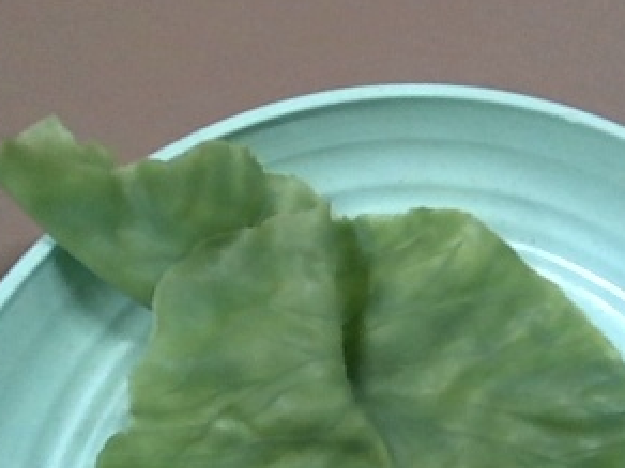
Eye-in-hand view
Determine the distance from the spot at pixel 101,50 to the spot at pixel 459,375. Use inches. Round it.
Approximately 5 in

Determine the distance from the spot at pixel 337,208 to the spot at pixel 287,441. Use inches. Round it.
Approximately 2 in

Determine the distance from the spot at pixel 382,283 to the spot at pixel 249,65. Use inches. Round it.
Approximately 3 in

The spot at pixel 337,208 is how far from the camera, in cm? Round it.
Approximately 18 cm

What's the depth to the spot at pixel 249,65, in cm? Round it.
Approximately 22 cm

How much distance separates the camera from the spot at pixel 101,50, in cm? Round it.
Approximately 22 cm

